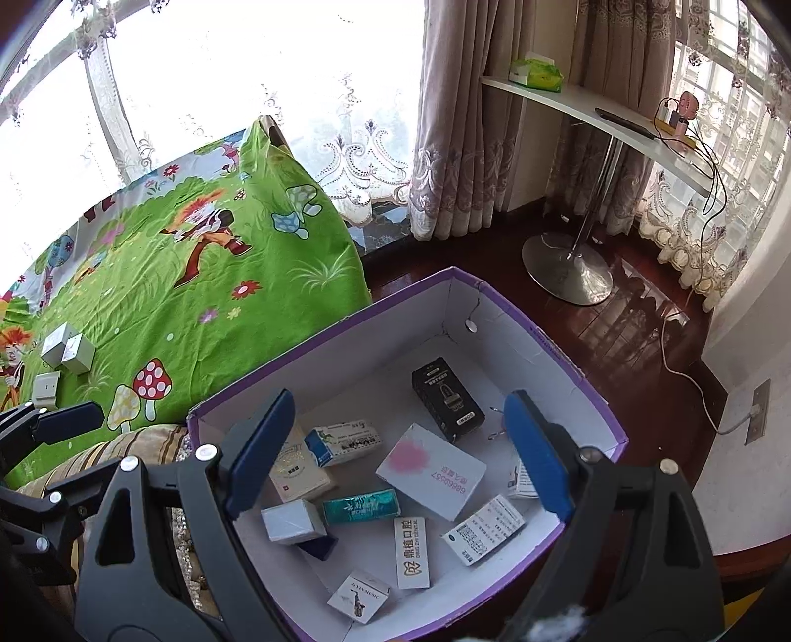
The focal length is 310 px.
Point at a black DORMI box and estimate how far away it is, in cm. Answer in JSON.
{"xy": [440, 391], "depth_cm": 29.9}
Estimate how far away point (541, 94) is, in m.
0.576
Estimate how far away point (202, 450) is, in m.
0.067
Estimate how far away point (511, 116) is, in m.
0.863
